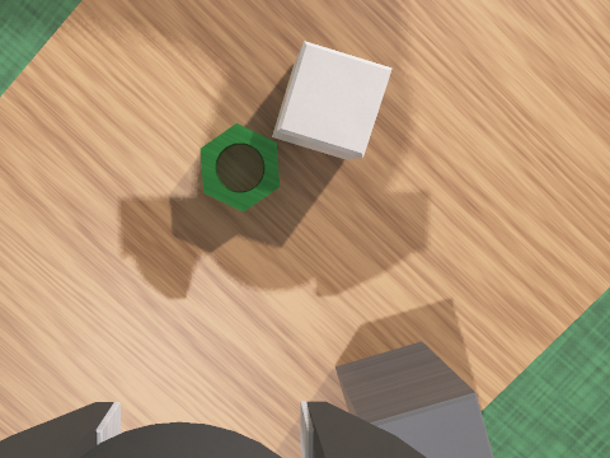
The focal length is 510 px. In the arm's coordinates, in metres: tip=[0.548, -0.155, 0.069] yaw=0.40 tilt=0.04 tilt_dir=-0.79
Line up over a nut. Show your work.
Nut: at (228, 140)
Going straight down, the gripper lands at: (221, 342)
Gap right in the image ~ 0.005 m
Gap up in the image ~ 0.091 m
Image right, in the arm's axes = (cos(yaw), sin(yaw)) = (cos(0.40), sin(0.40)) = (0.921, 0.389)
Image up, in the arm's axes = (-sin(yaw), cos(yaw)) = (-0.389, 0.921)
Move = gap right * image right + gap up * image up = 0.005 * (0.921, 0.389) + 0.091 * (-0.389, 0.921) = (-0.031, 0.086) m
Goal = tip + move = (0.548, -0.155) + (-0.031, 0.086) = (0.517, -0.069) m
Length of the move = sqrt((-0.031)**2 + 0.086**2) = 0.091 m
Lined up to begin with (within 0.02 m)? 0.091 >= 0.02, so no
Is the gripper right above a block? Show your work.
Block: at (417, 402)
Going straight down, the gripper lands at: (221, 342)
Gap right in the image ~ 0.073 m
Gap up in the image ~ -0.006 m
Image right, in the arm's axes = (cos(yaw), sin(yaw)) = (cos(0.40), sin(0.40)) = (0.921, 0.389)
Image up, in the arm's axes = (-sin(yaw), cos(yaw)) = (-0.389, 0.921)
Move = gap right * image right + gap up * image up = 0.073 * (0.921, 0.389) + (-0.006) * (-0.389, 0.921) = (0.070, 0.023) m
Goal = tip + move = (0.548, -0.155) + (0.070, 0.023) = (0.618, -0.132) m
Length of the move = sqrt(0.070**2 + 0.023**2) = 0.074 m
Lined up (within 0.02 m)? 0.074 >= 0.02, so no
